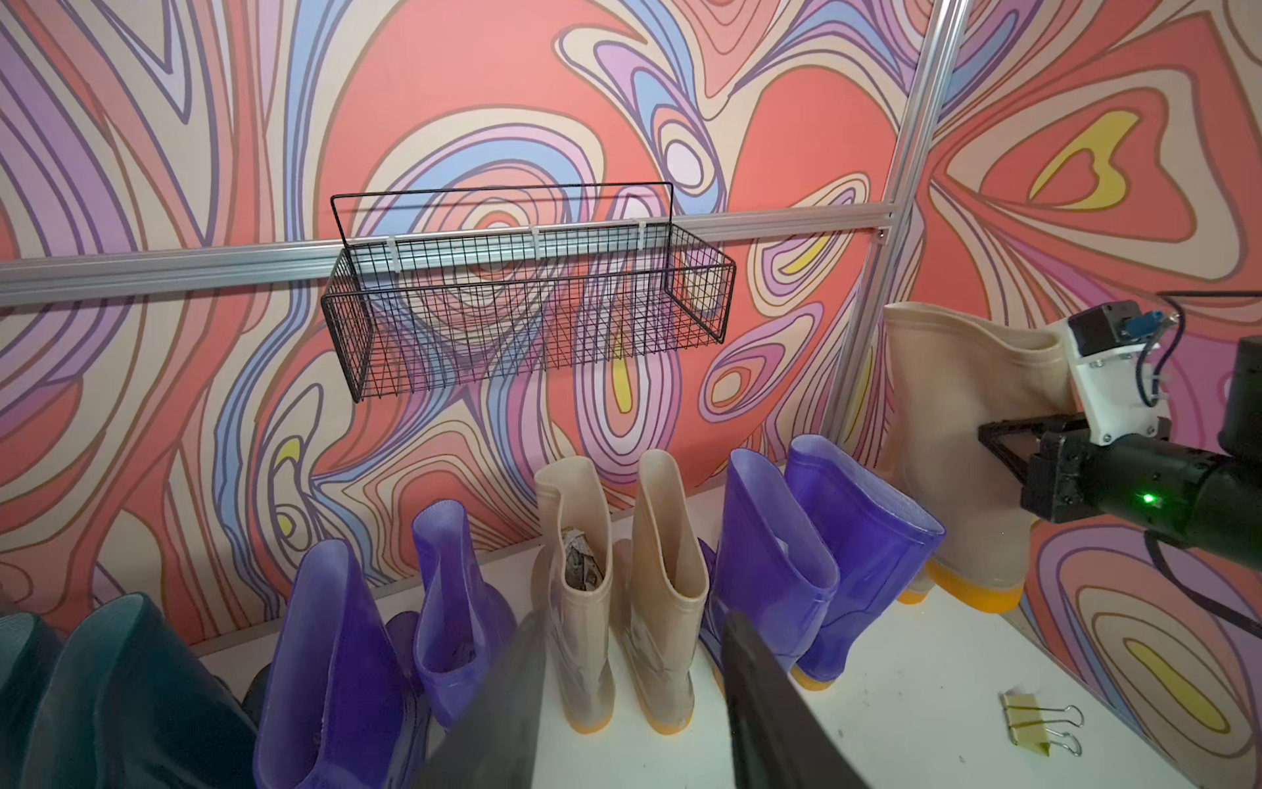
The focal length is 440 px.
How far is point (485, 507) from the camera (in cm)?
69.0
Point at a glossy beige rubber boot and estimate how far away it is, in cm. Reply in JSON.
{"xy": [659, 565], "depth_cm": 36.9}
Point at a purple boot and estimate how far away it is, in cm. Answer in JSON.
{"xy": [883, 535], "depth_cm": 41.8}
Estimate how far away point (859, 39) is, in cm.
59.4
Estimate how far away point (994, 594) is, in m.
0.442
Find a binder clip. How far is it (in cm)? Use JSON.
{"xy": [1032, 732], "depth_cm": 49.7}
